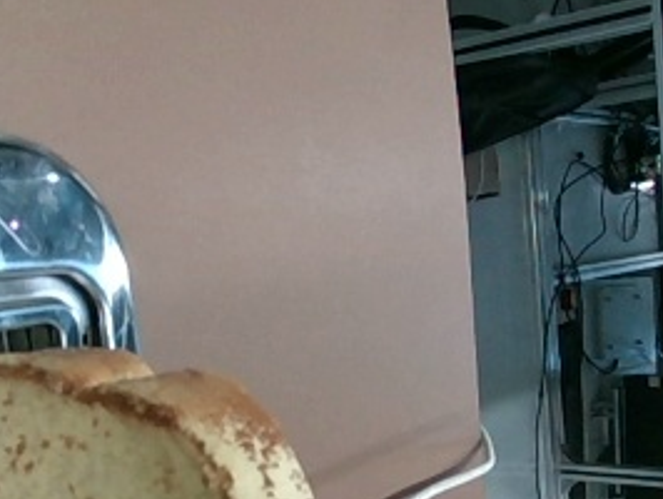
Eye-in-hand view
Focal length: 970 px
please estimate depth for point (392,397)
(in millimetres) Roughly 697 mm.
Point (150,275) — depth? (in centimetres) Roughly 53.6 cm.
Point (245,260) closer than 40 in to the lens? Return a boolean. True
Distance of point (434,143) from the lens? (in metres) Roughly 0.765 m.
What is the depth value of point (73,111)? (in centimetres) Roughly 50.6 cm.
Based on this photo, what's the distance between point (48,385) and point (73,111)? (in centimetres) Roughly 35.4 cm.
